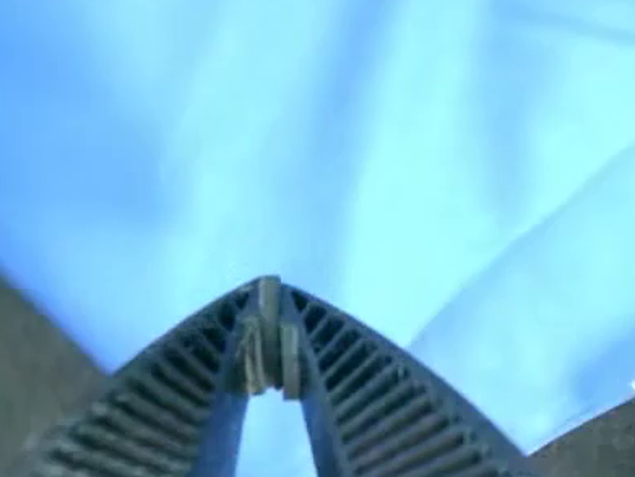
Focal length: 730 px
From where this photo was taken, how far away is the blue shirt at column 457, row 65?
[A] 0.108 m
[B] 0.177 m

B

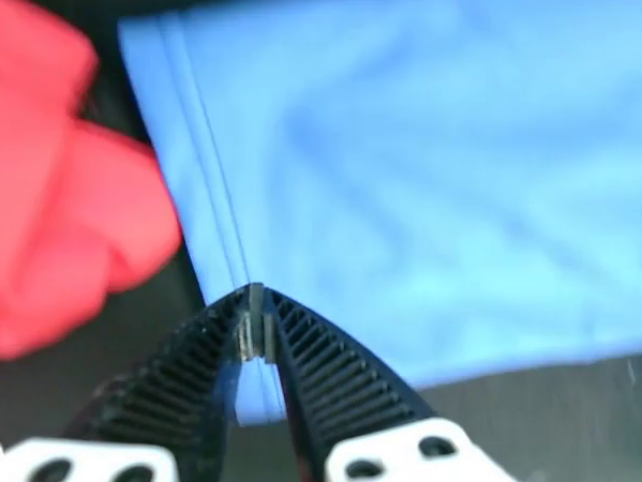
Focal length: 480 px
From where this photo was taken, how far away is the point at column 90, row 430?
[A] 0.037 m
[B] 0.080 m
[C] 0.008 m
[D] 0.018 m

B

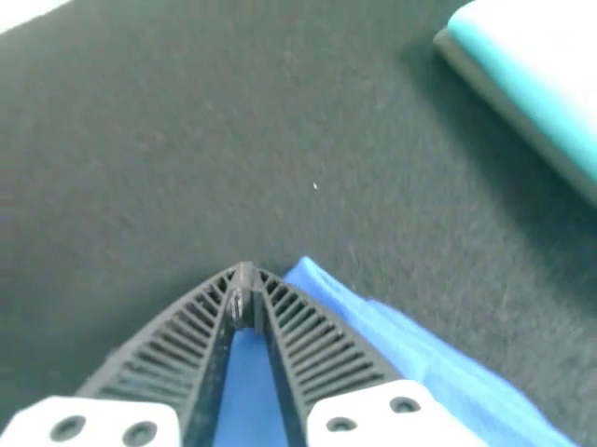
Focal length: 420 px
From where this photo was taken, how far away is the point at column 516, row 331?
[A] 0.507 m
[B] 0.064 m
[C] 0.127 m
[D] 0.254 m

C

